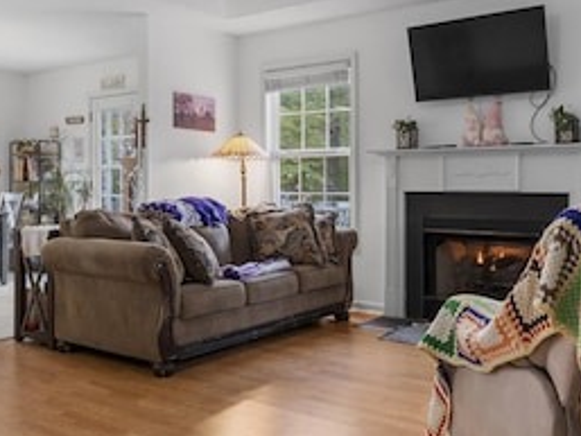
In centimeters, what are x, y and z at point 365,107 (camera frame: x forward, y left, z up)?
(569, -60, 92)

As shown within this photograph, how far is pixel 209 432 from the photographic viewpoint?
285cm

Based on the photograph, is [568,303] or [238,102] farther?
[238,102]

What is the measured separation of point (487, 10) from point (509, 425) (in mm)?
3704

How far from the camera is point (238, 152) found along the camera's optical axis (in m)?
5.77

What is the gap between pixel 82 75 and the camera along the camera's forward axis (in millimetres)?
7790

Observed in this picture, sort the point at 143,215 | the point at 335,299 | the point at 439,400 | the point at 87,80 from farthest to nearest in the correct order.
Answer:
the point at 87,80 > the point at 335,299 > the point at 143,215 > the point at 439,400

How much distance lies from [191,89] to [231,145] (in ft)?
2.02

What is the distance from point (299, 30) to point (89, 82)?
9.71 feet

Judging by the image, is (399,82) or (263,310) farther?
(399,82)

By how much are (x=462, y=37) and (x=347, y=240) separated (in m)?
1.71

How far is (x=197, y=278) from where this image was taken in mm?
3980

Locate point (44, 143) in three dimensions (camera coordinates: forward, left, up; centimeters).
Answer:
(806, 302, 91)

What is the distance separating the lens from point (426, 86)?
17.2ft

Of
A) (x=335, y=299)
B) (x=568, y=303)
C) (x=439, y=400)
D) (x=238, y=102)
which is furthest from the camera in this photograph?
(x=238, y=102)

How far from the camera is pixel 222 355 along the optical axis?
4.14 metres

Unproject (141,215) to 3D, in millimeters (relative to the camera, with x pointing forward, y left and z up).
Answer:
(4182, 942, 15)

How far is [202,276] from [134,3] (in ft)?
7.92

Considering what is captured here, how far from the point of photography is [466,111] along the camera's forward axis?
515cm

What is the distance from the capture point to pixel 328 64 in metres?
5.86

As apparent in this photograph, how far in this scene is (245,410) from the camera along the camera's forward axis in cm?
315

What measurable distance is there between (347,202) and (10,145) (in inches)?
186

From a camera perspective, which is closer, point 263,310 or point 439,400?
point 439,400
